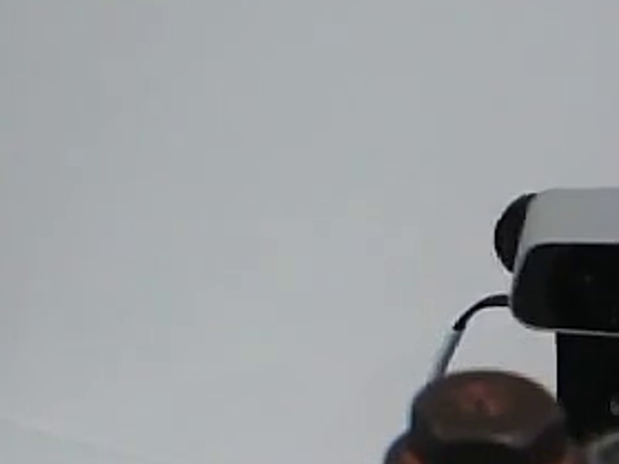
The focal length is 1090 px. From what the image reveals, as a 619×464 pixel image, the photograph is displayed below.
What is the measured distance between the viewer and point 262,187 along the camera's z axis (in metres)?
0.645

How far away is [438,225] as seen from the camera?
619 millimetres

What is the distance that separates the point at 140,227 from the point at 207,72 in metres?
0.112

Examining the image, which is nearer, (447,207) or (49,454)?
(447,207)

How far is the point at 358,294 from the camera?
654 millimetres

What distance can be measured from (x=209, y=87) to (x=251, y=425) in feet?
0.729

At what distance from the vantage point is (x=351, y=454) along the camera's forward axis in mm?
700

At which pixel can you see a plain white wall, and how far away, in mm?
(258, 49), 611 mm

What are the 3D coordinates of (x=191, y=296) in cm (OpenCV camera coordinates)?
(-7.1, 4.0, 69.1)

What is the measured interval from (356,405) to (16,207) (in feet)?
0.792

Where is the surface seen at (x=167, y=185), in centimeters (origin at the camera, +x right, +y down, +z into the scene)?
(-8.3, -2.7, 66.6)

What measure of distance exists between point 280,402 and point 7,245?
0.196m

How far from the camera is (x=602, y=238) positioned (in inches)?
8.30

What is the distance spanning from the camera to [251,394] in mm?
705

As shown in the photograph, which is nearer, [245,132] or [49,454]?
[245,132]

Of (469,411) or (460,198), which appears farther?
(460,198)

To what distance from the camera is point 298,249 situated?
654 mm

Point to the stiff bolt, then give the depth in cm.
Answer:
[489, 454], 9.6 cm

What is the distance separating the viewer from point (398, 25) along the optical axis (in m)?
0.578
